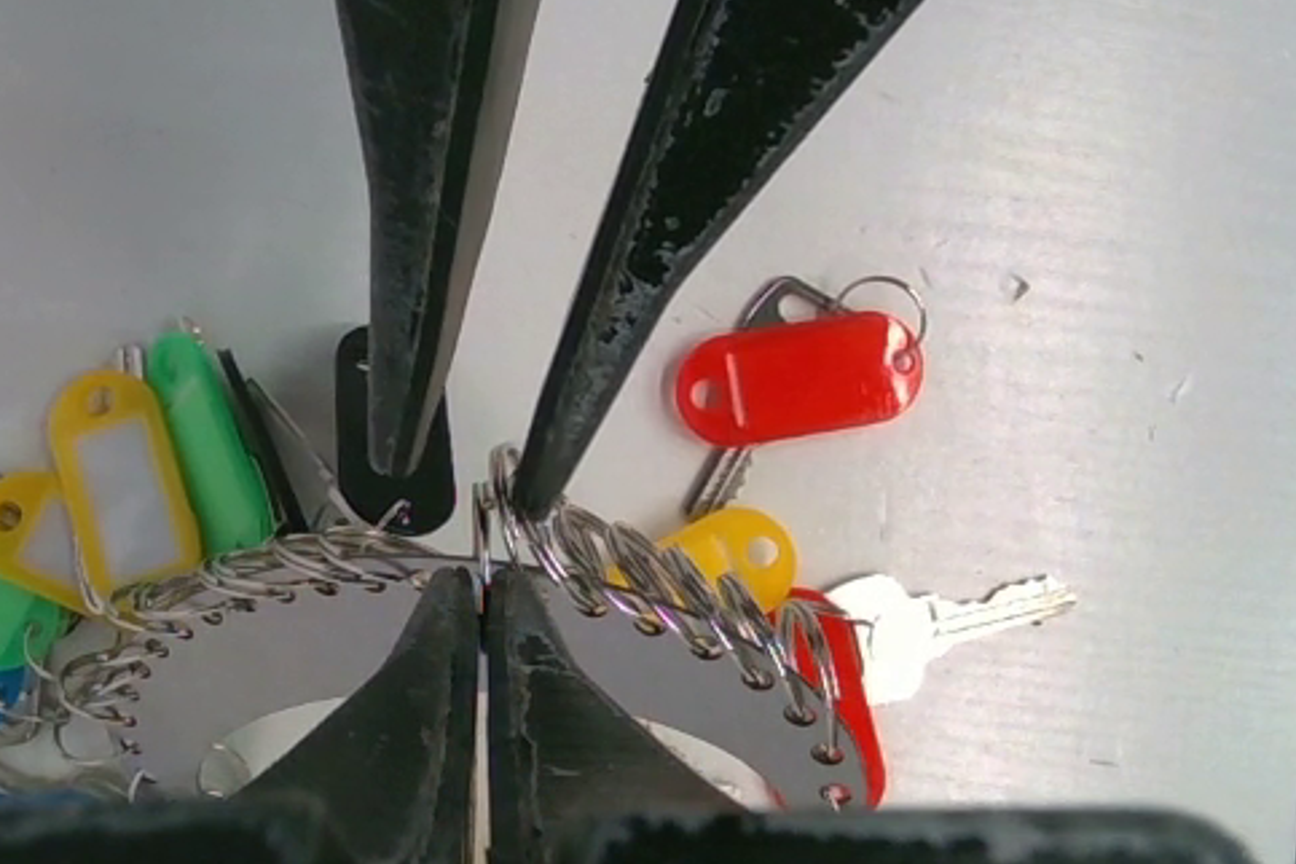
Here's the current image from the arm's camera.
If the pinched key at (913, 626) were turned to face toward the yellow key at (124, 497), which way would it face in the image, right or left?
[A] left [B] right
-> [A]
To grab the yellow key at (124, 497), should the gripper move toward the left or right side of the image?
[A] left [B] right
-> [A]
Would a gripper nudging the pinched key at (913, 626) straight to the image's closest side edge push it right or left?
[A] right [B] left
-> [A]
